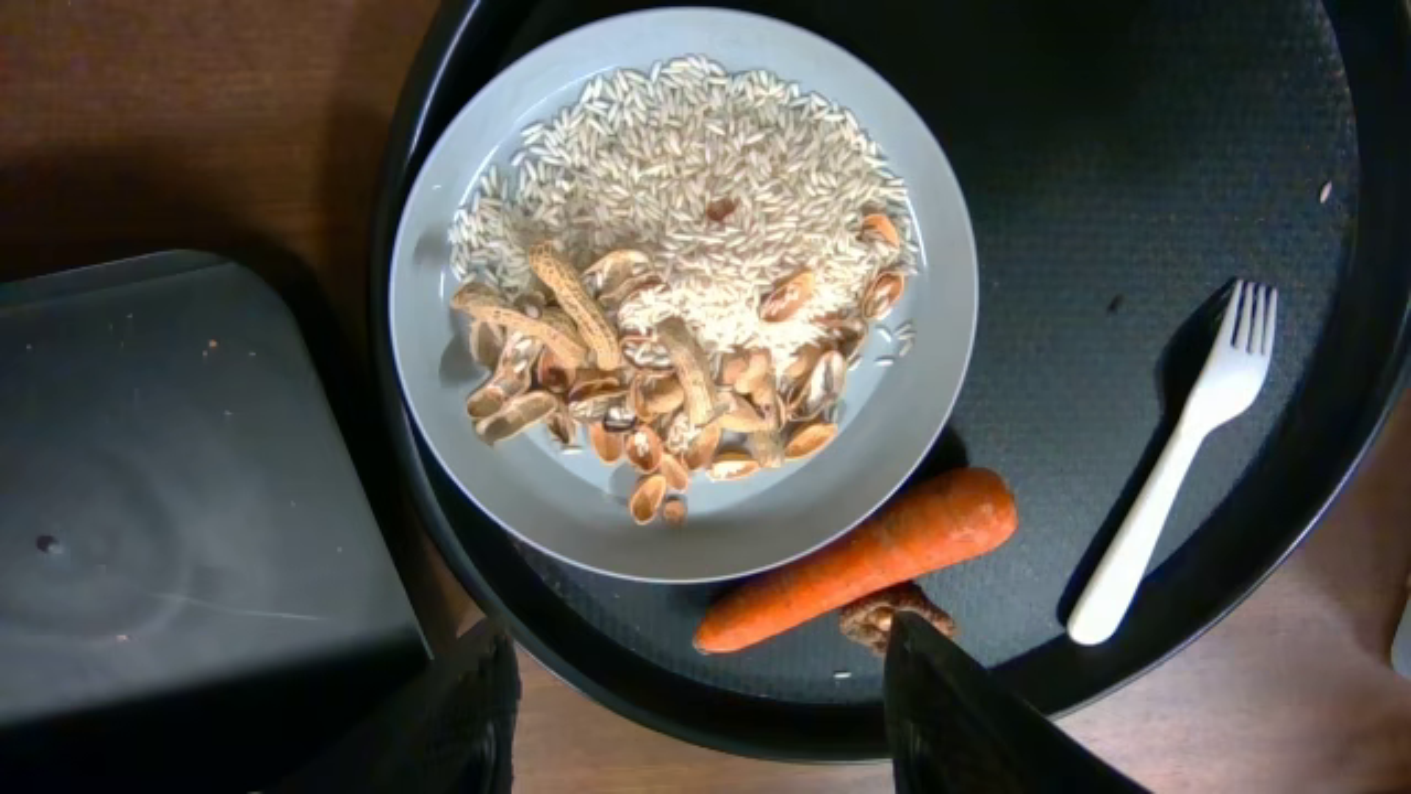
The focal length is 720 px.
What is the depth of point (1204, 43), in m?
0.229
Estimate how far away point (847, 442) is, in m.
0.257
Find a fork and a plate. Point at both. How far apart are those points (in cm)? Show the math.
Fork: pixel (1237, 365), depth: about 26.3 cm
Plate: pixel (552, 495), depth: about 25.8 cm
Offset in the image plane: about 25.7 cm
Depth offset = 26.3 - 25.8 = 0.5 cm
Total distance = sqrt(offset in the image plane^2 + depth offset^2) = sqrt(25.7^2 + 0.5^2) = 25.7 cm
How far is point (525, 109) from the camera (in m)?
0.208
